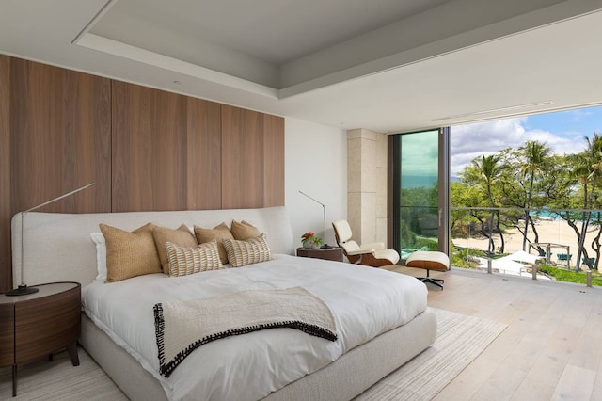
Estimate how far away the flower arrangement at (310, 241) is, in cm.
482.8
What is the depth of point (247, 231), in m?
3.959
